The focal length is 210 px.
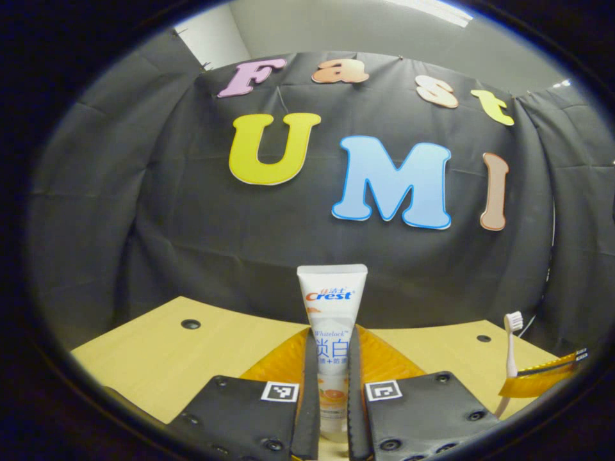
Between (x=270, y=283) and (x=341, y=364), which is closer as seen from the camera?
(x=341, y=364)

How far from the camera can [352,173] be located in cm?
53.1

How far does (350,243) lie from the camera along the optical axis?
0.548 metres

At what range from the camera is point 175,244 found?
612mm

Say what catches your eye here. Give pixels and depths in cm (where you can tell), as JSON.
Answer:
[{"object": "white toothpaste", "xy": [332, 307], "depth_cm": 11.1}, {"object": "toothbrush", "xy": [510, 340]}]

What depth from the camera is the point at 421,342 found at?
17.85 inches

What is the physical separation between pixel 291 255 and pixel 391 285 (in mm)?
306

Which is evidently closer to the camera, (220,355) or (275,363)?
(275,363)

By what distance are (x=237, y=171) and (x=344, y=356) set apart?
23.63 inches

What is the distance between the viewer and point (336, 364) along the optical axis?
10.5cm

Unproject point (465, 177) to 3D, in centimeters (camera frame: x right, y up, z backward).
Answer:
(49.5, 20.2, -49.0)

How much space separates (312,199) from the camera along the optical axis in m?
0.559

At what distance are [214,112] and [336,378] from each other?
34.44 inches

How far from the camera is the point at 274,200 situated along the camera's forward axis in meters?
0.572

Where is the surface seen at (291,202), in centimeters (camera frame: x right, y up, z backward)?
(-4.5, 9.0, -56.6)

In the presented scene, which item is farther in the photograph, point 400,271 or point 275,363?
point 400,271

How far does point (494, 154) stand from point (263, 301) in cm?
101.1

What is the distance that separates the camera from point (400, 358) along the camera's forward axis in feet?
0.270
